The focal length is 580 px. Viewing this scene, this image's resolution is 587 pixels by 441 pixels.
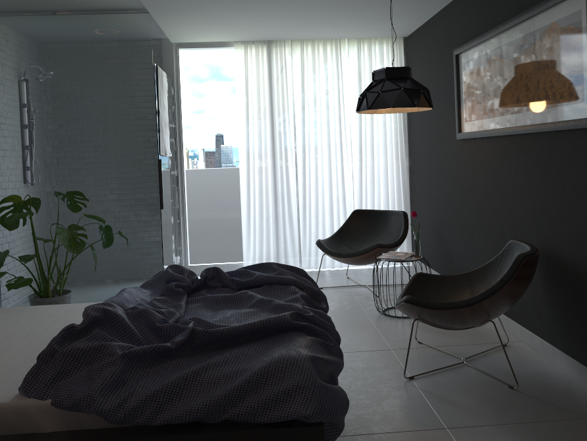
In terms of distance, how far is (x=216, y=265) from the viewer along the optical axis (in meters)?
6.38

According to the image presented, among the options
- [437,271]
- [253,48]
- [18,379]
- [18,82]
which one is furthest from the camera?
[253,48]

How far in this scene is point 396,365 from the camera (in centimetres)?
349

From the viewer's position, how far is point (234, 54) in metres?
6.08

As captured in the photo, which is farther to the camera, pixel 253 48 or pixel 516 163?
pixel 253 48

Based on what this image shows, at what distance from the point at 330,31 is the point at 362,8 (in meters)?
0.88

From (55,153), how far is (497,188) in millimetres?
3611

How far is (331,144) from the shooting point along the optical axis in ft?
20.5

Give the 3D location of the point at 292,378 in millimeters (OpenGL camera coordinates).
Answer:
(-2, -551, -2095)

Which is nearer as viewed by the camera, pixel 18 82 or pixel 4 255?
pixel 4 255

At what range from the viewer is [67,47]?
4.89 metres

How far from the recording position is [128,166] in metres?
5.03

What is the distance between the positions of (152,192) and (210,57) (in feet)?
6.29

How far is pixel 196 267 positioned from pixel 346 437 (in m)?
3.95

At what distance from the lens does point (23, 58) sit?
16.0ft

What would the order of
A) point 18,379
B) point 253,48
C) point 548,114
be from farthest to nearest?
point 253,48, point 548,114, point 18,379

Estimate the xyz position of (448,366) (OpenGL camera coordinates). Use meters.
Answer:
(0.89, -0.83, -3.41)

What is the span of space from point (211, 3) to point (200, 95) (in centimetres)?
181

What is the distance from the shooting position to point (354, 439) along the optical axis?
2635 mm

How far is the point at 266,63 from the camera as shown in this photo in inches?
242

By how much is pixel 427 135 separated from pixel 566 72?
2562 millimetres

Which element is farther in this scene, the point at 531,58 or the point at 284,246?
the point at 284,246

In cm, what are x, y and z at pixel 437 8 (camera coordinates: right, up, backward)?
(125, 183, -491)
